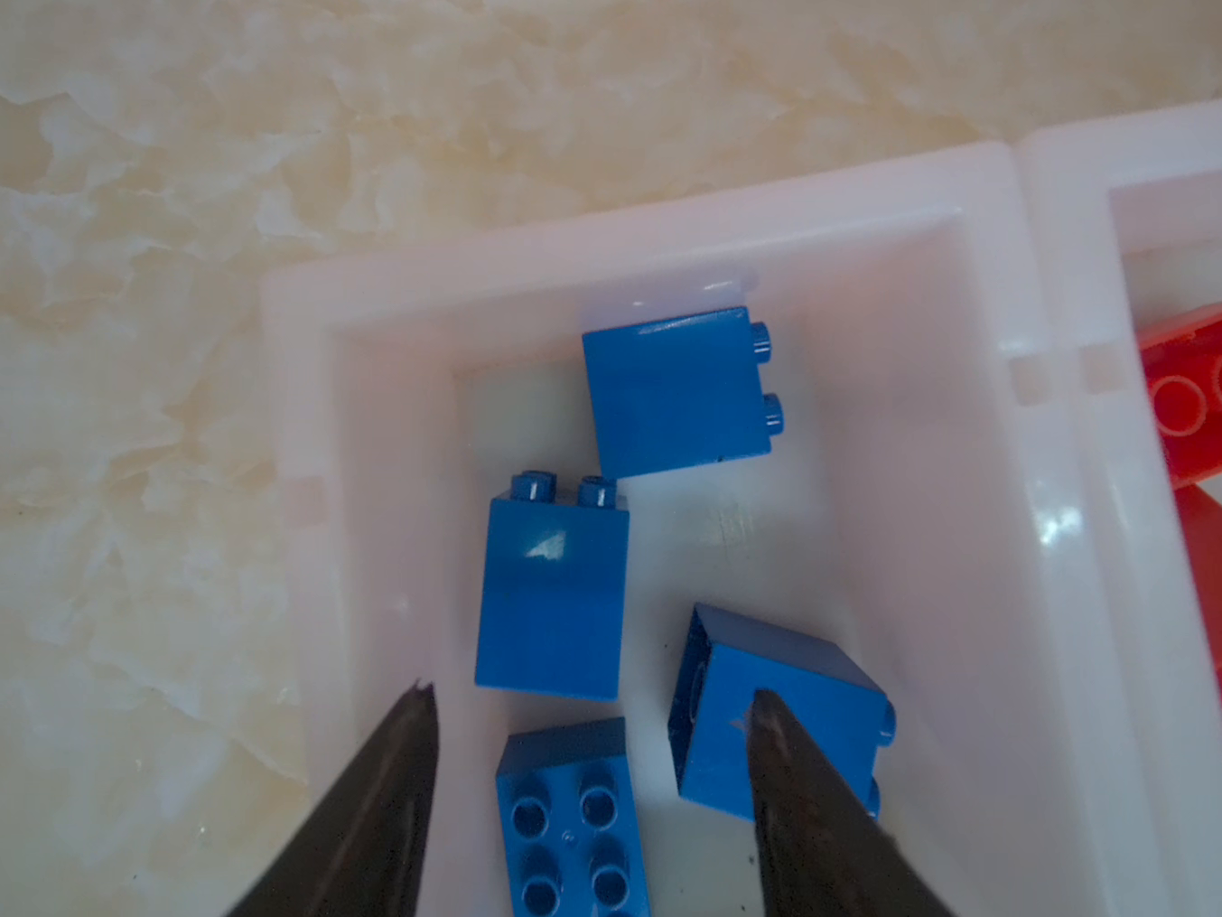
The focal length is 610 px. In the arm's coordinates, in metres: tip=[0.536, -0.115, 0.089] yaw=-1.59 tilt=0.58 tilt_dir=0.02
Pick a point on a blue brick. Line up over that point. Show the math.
Blue brick: pixel (558, 547)
Going straight down, the gripper lands at: (598, 641)
Gap right in the picture: about -0.008 m
Gap up in the picture: about 0.019 m
Picture right, in the arm's axes = (cos(yaw), sin(yaw)) = (cos(-1.59), sin(-1.59)) = (-0.019, -1.000)
Picture up, in the arm's axes = (-sin(yaw), cos(yaw)) = (1.000, -0.019)
Move = gap right * picture right + gap up * picture up = -0.008 * (-0.019, -1.000) + 0.019 * (1.000, -0.019) = (0.019, 0.008) m
Goal = tip + move = (0.536, -0.115) + (0.019, 0.008) = (0.555, -0.107) m
Length of the move = sqrt(0.019^2 + 0.008^2) = 0.021 m
Lined up before moving (within 0.02 m)? 0.021 >= 0.02, so no
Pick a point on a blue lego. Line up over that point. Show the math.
Blue lego: pixel (672, 373)
Going straight down, the gripper lands at: (598, 641)
Gap right in the picture: about 0.017 m
Gap up in the picture: about 0.054 m
Picture right, in the arm's axes = (cos(yaw), sin(yaw)) = (cos(-1.59), sin(-1.59)) = (-0.019, -1.000)
Picture up, in the arm's axes = (-sin(yaw), cos(yaw)) = (1.000, -0.019)
Move = gap right * picture right + gap up * picture up = 0.017 * (-0.019, -1.000) + 0.054 * (1.000, -0.019) = (0.054, -0.018) m
Goal = tip + move = (0.536, -0.115) + (0.054, -0.018) = (0.590, -0.133) m
Length of the move = sqrt(0.054^2 + (-0.018)^2) = 0.057 m
Lined up before moving (within 0.02 m)? 0.057 >= 0.02, so no
